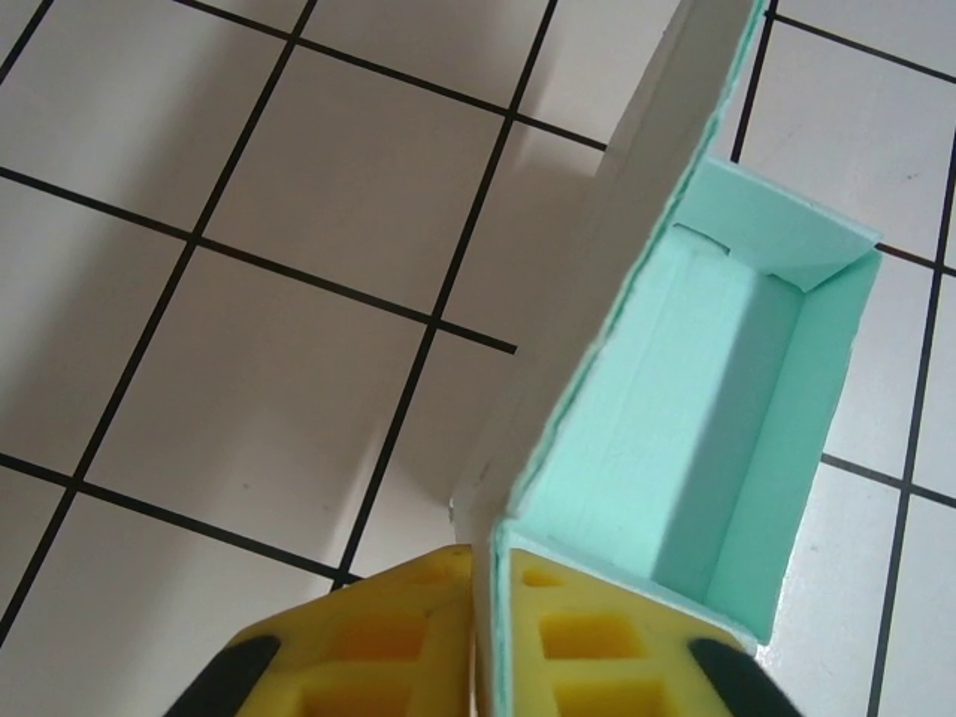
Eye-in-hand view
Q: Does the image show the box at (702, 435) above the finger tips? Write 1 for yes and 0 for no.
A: 1
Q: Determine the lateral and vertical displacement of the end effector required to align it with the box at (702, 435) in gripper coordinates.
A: 0.086 m right, then 0.054 m down
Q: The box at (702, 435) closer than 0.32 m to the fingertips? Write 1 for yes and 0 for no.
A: 1
